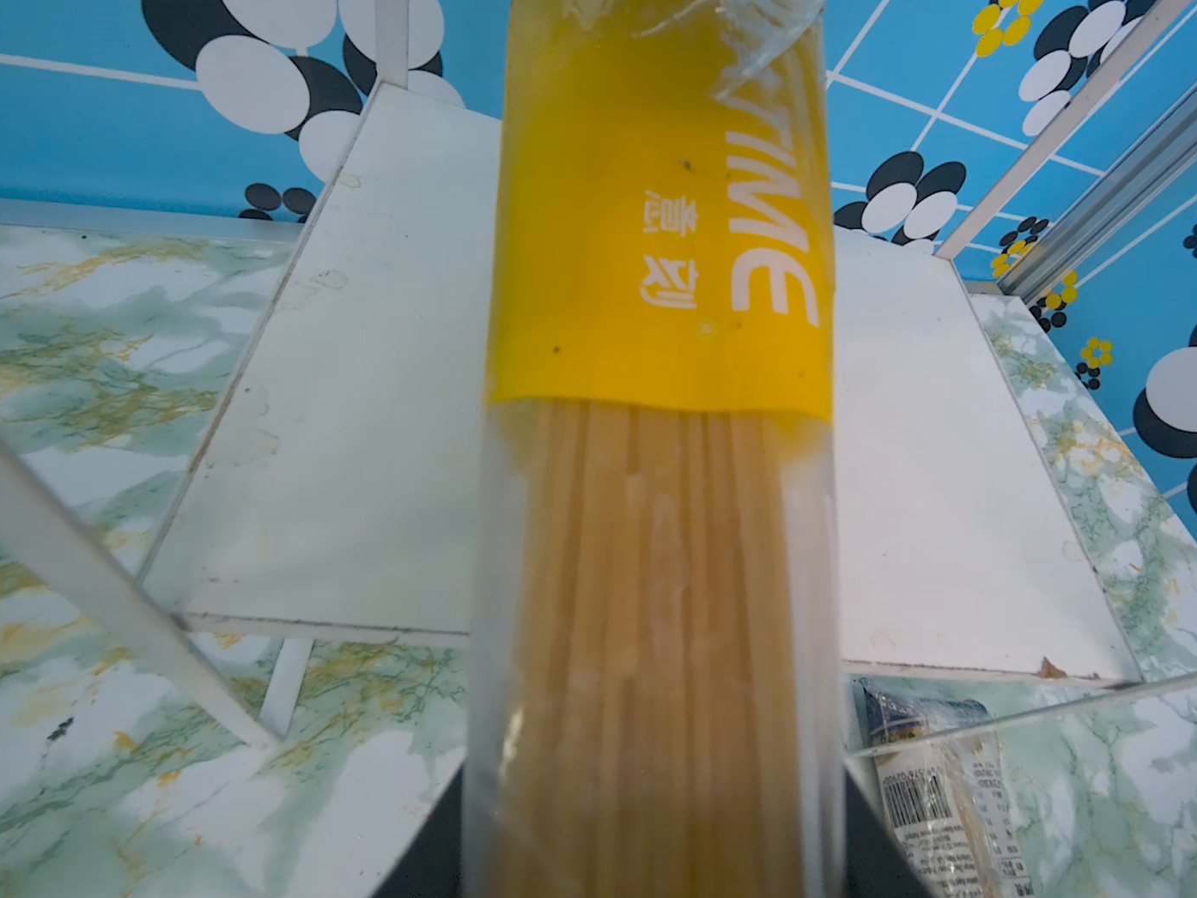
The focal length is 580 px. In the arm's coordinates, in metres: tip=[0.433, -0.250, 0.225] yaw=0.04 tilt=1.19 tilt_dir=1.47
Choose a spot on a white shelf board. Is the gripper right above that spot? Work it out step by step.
White shelf board: pixel (318, 538)
Going straight down, the gripper lands at: (479, 833)
Offset right in the image ≈ -0.065 m
Offset up in the image ≈ 0.040 m
Image right, in the arm's axes = (cos(yaw), sin(yaw)) = (cos(0.04), sin(0.04)) = (0.999, 0.040)
Image up, in the arm's axes = (-sin(yaw), cos(yaw)) = (-0.040, 0.999)
Move = offset right × image right + offset up × image up = -0.065 × (0.999, 0.040) + 0.040 × (-0.040, 0.999) = (-0.067, 0.037) m
New position = tip + move = (0.433, -0.250) + (-0.067, 0.037) = (0.366, -0.213) m
Distance to move = √((-0.067)² + 0.037²) = 0.077 m
Lined up (within 0.02 m)? 0.077 ≥ 0.02, so no
